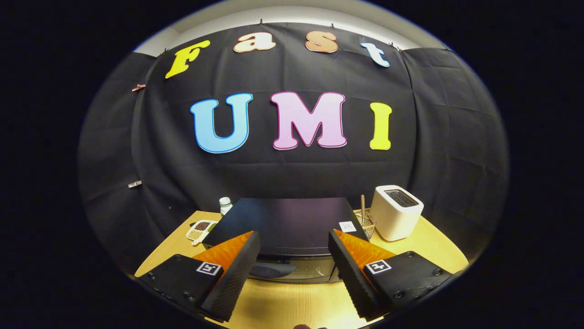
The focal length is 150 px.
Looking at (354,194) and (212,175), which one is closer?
(212,175)

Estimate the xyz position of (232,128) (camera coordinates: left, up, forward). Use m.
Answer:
(0.308, 0.235, 0.662)

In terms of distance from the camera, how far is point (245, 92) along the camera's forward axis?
2.036 ft

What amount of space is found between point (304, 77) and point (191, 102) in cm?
62.7

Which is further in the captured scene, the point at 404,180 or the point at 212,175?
the point at 404,180

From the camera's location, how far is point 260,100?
64.1 cm

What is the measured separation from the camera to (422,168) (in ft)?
2.506

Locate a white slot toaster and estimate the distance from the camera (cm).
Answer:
(395, 213), 38.3 cm

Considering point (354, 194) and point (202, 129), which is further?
point (354, 194)

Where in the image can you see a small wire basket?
(365,224)

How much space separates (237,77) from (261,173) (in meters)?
0.602

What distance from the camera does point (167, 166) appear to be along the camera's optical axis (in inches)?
23.83

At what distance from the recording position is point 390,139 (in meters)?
0.754

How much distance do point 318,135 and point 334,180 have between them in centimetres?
28.4

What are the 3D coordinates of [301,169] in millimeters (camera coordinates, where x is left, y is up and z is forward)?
(-29, 7, 746)

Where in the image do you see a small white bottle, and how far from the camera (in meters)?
(225, 205), 0.439 meters

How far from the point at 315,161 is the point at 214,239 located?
0.607 metres

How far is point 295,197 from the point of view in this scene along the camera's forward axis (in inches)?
30.77

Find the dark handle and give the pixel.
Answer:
(272,270)

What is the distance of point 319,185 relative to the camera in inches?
30.58

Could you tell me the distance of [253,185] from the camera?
0.745 metres

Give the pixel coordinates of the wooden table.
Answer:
(283, 305)

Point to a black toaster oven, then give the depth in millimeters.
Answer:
(285, 224), 305 millimeters
